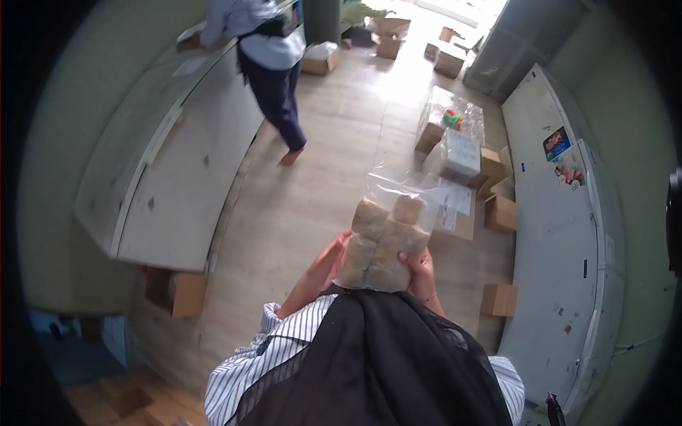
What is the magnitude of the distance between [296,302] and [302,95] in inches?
76.58

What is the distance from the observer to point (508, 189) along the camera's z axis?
148.9 centimetres

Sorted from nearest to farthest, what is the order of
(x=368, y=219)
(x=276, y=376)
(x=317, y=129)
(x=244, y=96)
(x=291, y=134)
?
(x=276, y=376)
(x=368, y=219)
(x=244, y=96)
(x=291, y=134)
(x=317, y=129)

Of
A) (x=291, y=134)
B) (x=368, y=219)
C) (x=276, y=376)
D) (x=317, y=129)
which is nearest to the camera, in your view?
(x=276, y=376)

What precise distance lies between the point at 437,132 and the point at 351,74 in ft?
3.547

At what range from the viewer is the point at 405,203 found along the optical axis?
34.5 cm

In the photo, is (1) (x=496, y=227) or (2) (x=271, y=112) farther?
(1) (x=496, y=227)

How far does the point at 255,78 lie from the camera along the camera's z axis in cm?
92.3

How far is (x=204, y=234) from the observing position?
4.154ft

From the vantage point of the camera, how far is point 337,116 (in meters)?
1.606

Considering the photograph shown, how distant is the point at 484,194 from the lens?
1506mm

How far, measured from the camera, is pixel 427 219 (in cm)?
36.3

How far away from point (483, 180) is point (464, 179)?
0.235m

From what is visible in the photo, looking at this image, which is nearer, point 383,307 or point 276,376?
point 276,376

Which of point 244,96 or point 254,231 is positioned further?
point 254,231

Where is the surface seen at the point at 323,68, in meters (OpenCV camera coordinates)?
(-0.269, -1.460, 1.699)

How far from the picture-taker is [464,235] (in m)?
1.048

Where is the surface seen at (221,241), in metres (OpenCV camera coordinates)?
(-0.948, 0.143, 1.376)

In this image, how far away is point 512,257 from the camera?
1400 mm

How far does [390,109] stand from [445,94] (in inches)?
20.56

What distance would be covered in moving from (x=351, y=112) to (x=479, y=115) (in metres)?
1.077

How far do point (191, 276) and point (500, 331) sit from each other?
2536mm

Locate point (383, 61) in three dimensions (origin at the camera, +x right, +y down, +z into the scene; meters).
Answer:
(0.353, -1.778, 1.931)
